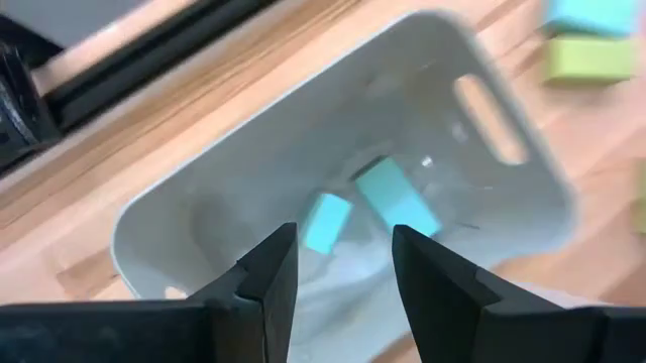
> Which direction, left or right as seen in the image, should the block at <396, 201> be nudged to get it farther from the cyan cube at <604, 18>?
left
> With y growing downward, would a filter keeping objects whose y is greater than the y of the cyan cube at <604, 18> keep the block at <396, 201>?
yes
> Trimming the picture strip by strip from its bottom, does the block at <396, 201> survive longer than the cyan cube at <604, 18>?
no
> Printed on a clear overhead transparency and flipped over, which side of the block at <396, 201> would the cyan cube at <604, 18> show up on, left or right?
left
